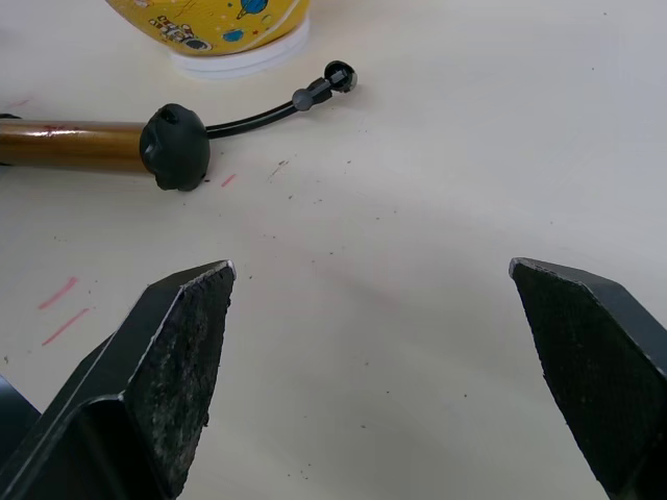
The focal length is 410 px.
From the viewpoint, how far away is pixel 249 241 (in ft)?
0.644

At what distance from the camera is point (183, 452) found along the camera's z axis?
0.069 meters

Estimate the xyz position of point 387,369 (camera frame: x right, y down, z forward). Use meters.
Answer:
(0.018, 0.042, 0.141)

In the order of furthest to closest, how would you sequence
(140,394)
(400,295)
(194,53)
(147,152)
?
(194,53) > (147,152) > (400,295) > (140,394)

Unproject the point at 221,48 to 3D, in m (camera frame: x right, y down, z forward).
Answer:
(-0.079, -0.138, 0.284)

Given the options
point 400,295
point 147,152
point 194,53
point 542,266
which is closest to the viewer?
point 542,266

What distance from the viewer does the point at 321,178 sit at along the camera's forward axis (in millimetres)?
216

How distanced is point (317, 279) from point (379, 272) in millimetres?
27

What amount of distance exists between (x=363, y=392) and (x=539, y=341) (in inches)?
2.56

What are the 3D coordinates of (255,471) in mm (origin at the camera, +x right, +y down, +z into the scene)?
(-23, 66, 119)

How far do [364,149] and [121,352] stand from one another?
184 mm

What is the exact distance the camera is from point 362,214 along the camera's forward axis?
19.5 cm

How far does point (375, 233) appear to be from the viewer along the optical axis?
0.185 metres

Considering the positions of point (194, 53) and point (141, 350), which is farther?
point (194, 53)

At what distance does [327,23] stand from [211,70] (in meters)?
0.109

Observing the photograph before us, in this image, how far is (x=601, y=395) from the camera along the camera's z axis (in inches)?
2.71

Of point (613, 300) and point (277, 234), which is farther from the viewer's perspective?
point (277, 234)

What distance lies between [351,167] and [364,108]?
0.052 metres

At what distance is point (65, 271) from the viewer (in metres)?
0.204

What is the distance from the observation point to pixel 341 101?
0.843 feet

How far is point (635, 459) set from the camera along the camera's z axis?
6.2cm

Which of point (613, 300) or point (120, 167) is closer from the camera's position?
point (613, 300)

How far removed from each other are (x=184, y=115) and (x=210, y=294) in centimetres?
16.1
